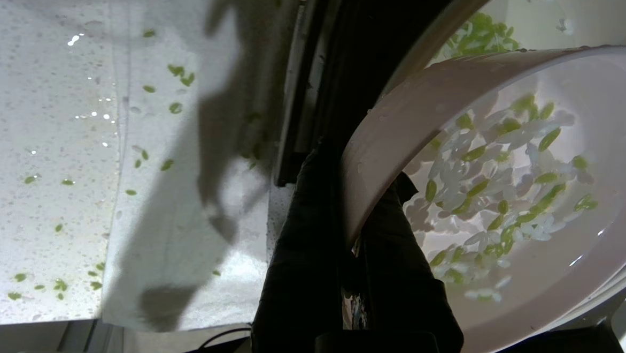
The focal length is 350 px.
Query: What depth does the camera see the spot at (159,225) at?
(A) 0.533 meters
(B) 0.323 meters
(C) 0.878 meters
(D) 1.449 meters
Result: B
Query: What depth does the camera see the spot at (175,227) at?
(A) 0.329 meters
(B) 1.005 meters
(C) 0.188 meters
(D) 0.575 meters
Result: A
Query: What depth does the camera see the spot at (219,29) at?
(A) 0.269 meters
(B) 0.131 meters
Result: A
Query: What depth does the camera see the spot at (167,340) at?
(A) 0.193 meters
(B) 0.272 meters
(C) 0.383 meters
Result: C
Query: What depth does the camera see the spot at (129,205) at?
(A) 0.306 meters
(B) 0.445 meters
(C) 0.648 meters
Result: A
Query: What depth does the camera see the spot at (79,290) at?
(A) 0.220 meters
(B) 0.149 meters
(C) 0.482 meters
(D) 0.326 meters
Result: D
